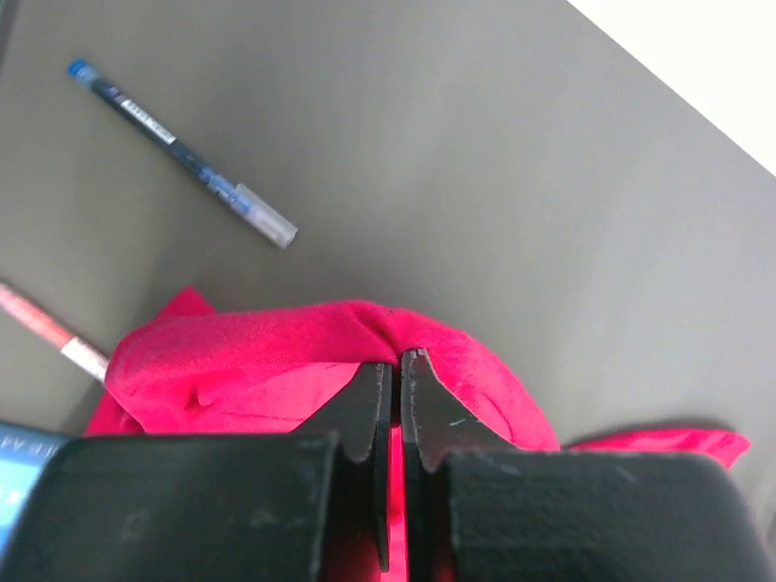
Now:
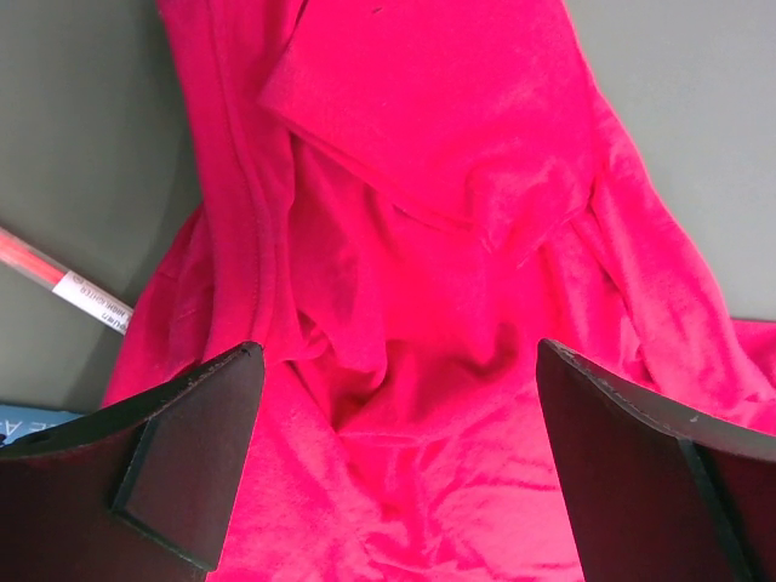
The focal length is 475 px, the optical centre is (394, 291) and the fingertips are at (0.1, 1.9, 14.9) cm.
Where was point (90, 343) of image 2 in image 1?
[83, 390]
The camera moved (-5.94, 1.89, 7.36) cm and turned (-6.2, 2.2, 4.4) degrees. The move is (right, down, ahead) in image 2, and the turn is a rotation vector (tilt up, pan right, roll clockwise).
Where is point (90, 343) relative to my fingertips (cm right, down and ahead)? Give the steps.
Same point in image 1: (83, 390)
Lens distortion: small, but the point shifts too little to triangulate reliably
Depth by eye ≈ 18.7 cm
Right of the camera = (x - centre x) * depth / focal length = (90 - 394) * 18.7 / 475 = -12.0 cm
Down from the camera = (y - centre y) * depth / focal length = (343 - 291) * 18.7 / 475 = 2.0 cm
Offset = (right, down, depth) - fingertips = (-12.0, 2.0, 18.7) - (0.1, 1.9, 14.9) = (-12.1, 0.1, 3.8) cm
Is that point where the fingertips would close? no
